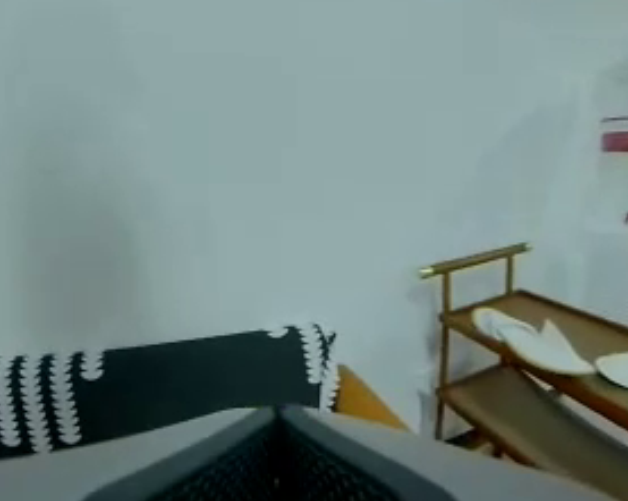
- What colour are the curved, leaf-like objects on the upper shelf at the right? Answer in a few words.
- White
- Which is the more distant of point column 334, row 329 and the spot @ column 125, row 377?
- point column 334, row 329
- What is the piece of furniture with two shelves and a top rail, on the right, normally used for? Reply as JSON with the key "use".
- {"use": "holding or displaying items"}
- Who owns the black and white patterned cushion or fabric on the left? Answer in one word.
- Unknown
